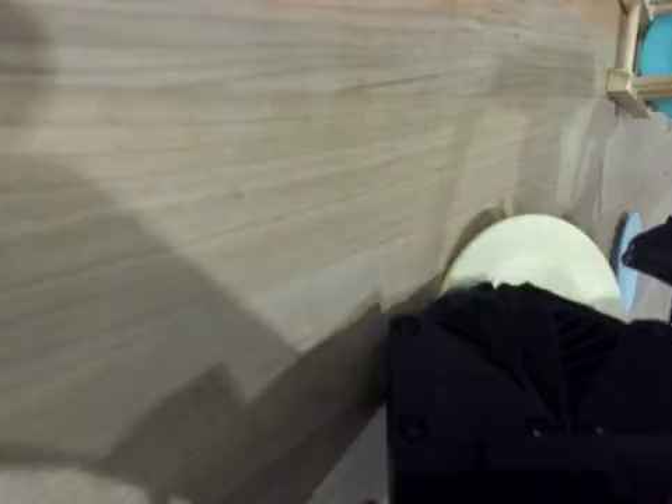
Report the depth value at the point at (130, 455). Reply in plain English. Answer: Along the camera's viewing axis, the point at (130, 455) is 4.0 in out.
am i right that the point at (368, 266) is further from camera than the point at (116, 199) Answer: yes
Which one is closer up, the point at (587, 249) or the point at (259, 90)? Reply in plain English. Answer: Comparing the point at (587, 249) with the point at (259, 90), the nearer to the camera is the point at (259, 90).
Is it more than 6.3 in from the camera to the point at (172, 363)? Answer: no
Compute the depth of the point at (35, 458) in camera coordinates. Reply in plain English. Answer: The camera's distance to the point at (35, 458) comes out to 3.5 in.
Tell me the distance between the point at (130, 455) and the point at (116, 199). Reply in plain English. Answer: Straight-line distance, the point at (130, 455) to the point at (116, 199): 1.9 in.
